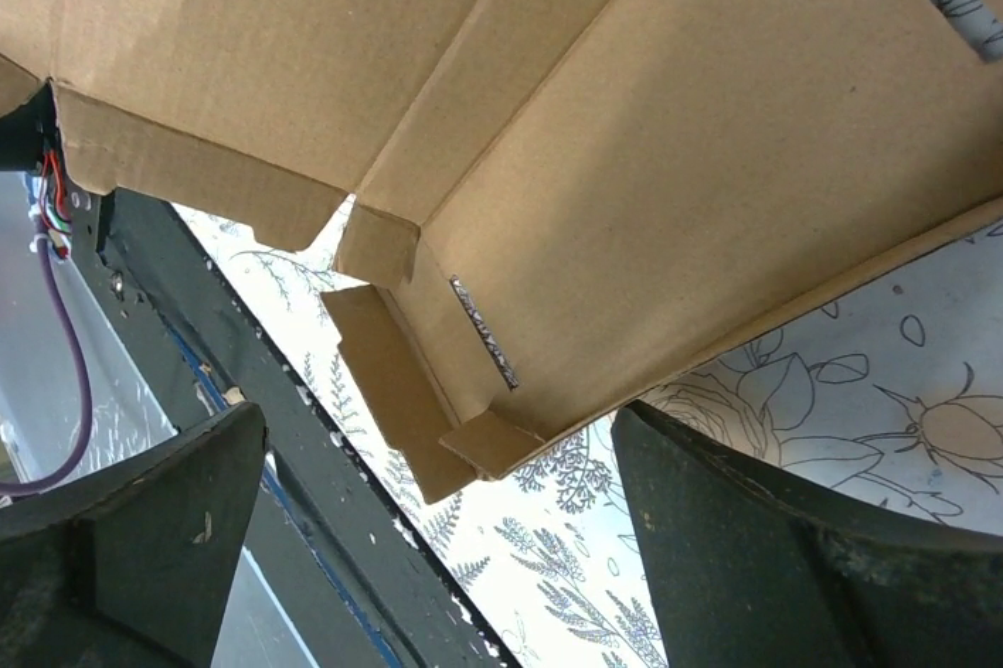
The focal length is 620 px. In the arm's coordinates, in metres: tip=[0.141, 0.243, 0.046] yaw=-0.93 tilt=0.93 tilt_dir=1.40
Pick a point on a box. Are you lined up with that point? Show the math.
Box: pixel (659, 159)
Where the gripper would land if lowered straight down: (526, 375)
Gap right in the picture ≈ 0.034 m
Gap up in the picture ≈ 0.059 m
Picture right, in the arm's axes = (cos(yaw), sin(yaw)) = (cos(-0.93), sin(-0.93)) = (0.598, -0.802)
Picture up, in the arm's axes = (-sin(yaw), cos(yaw)) = (0.802, 0.598)
Move = gap right × picture right + gap up × picture up = 0.034 × (0.598, -0.802) + 0.059 × (0.802, 0.598) = (0.068, 0.008) m
Target = tip + move = (0.141, 0.243) + (0.068, 0.008) = (0.209, 0.251) m
Length of the move = √(0.068² + 0.008²) = 0.068 m
Lined up (within 0.02 m)? 0.068 ≥ 0.02, so no
